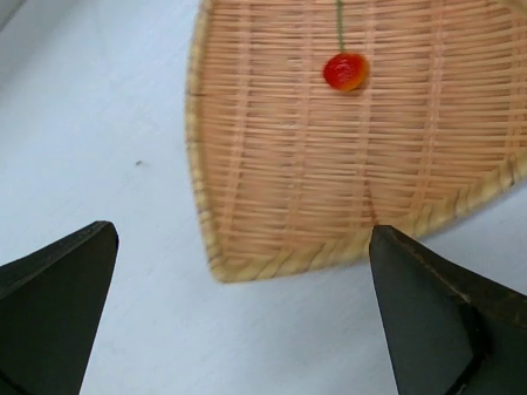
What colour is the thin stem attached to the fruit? Green
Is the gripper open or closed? The gripper is open, with its two fingers wide apart.
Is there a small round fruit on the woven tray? Yes, there is.
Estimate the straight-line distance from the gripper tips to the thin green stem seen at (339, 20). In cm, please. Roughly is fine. About 18 centimeters
